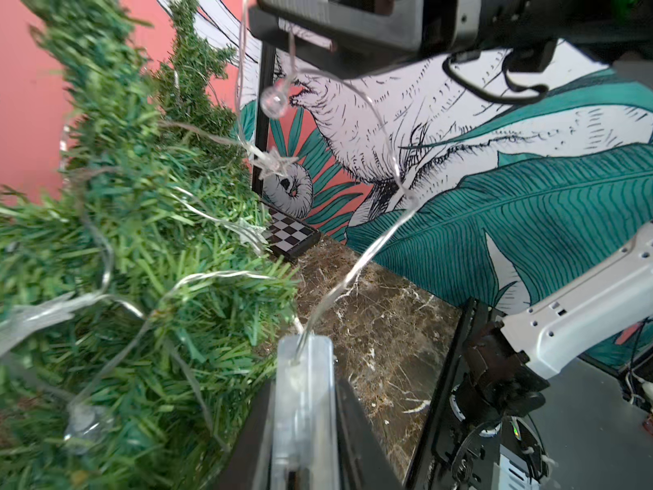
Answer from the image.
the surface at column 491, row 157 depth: 58.7 cm
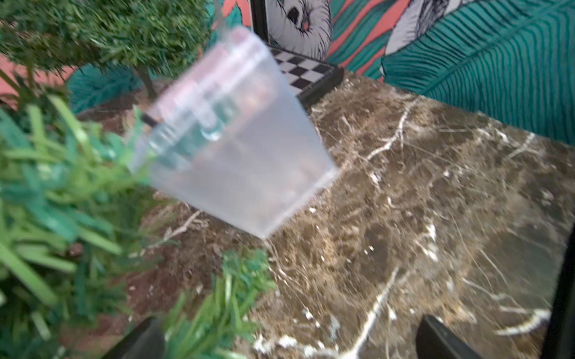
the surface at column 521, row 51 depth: 41.4 cm
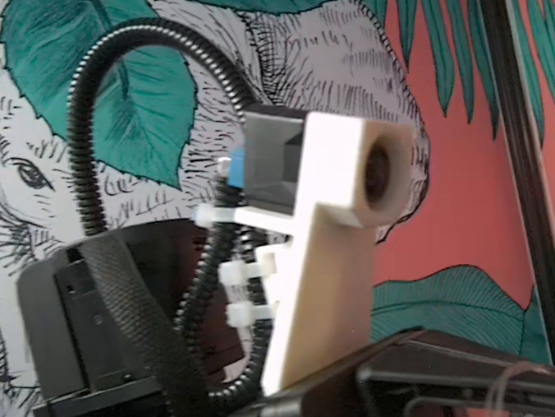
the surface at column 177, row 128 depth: 71.5 cm
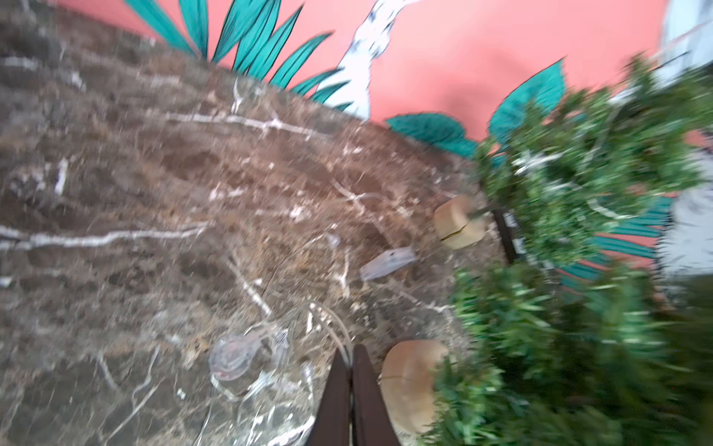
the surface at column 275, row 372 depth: 29.4 cm
